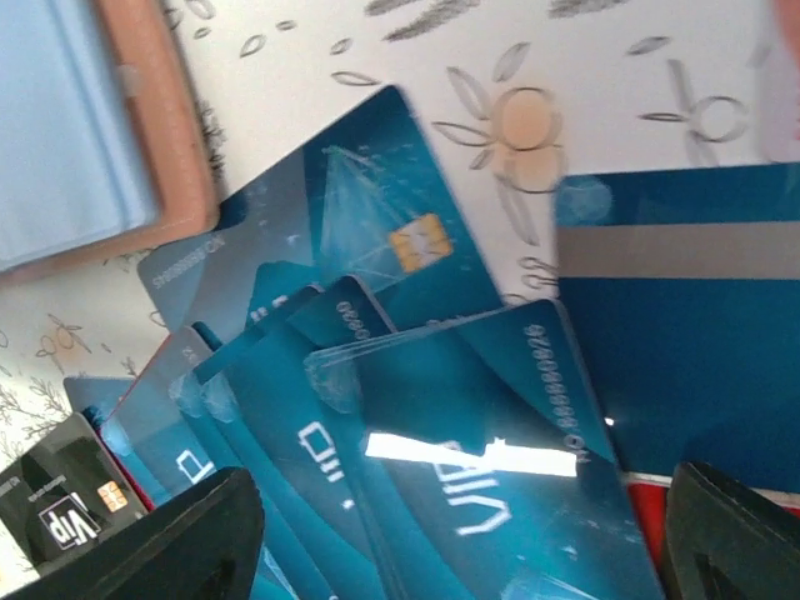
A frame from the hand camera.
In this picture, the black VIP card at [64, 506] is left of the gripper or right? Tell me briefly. Looks like left.
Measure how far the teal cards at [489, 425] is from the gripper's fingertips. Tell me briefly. I estimate 1.4 centimeters.
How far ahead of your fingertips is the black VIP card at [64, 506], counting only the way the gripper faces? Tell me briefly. About 5.4 centimeters.
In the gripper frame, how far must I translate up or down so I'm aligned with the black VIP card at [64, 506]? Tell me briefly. The black VIP card at [64, 506] is 6.3 centimeters down.
